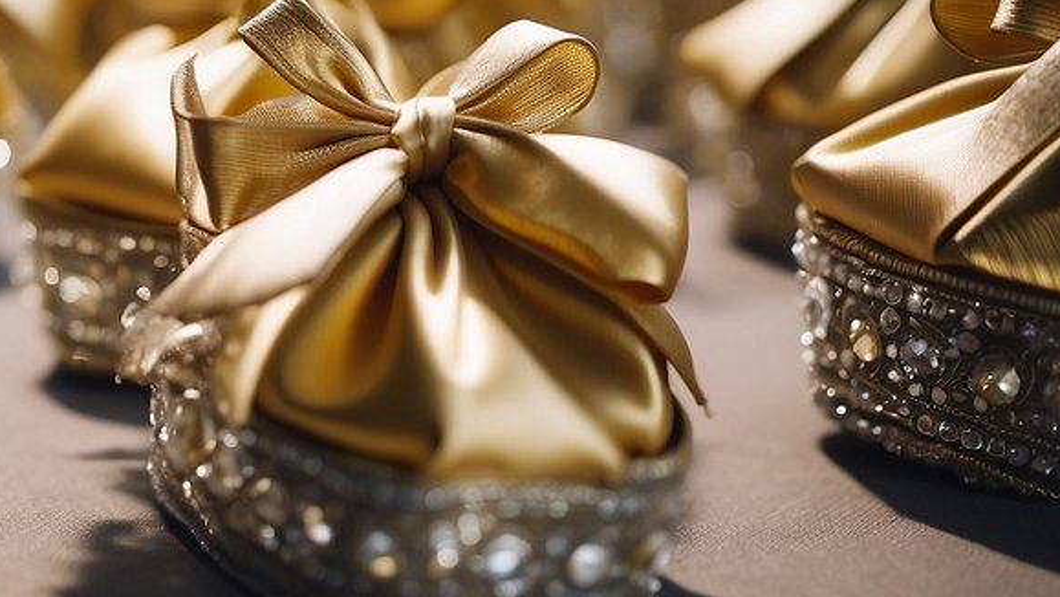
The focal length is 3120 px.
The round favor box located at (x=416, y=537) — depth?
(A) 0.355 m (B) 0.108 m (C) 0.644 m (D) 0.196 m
A
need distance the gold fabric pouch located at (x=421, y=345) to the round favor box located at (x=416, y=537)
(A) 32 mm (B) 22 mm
B
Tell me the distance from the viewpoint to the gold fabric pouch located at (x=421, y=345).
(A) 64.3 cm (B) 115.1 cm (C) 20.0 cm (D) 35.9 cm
D
